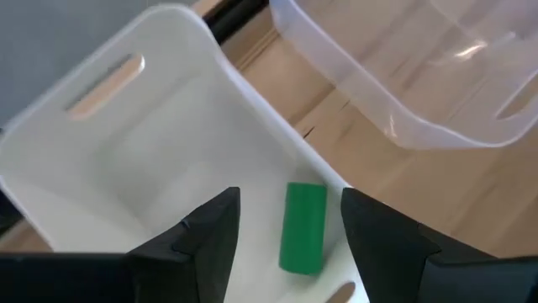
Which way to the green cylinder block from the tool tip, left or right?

right

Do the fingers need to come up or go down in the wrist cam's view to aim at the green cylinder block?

down

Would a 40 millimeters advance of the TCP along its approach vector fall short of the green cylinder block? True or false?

true

